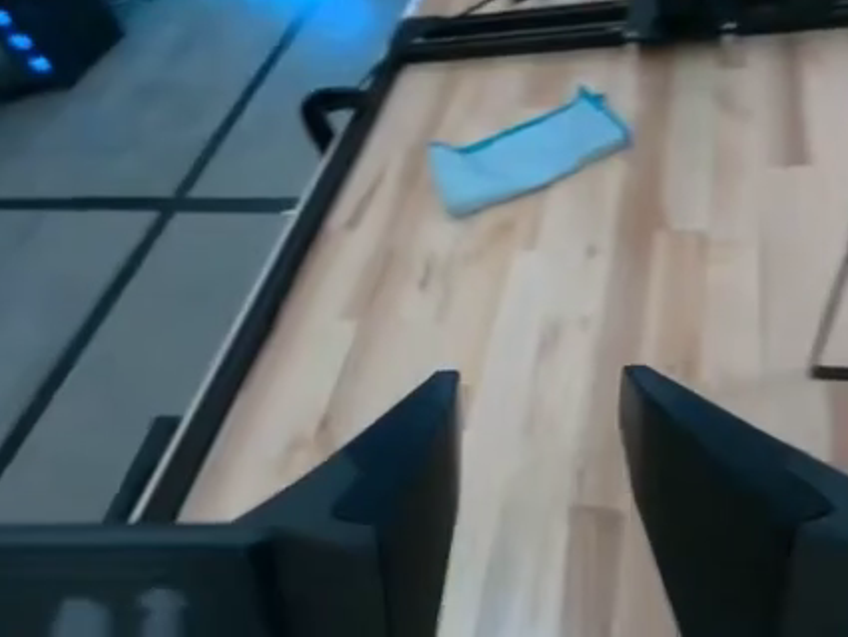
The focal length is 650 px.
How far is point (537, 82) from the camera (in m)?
0.79
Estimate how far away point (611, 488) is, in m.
0.46
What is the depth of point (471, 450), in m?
0.51
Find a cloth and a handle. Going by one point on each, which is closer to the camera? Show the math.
Cloth: at (485, 170), depth: about 68.1 cm
Handle: at (326, 100), depth: about 80.1 cm
Compare the depths: 68.1 < 80.1
Answer: cloth
